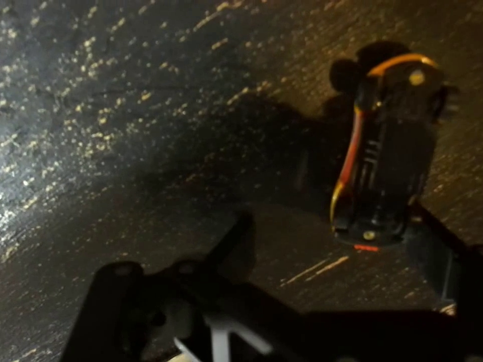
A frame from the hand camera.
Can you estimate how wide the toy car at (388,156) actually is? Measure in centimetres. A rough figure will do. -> 3 centimetres
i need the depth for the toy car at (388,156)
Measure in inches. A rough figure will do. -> 5 inches
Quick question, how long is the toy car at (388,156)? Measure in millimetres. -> 72 millimetres
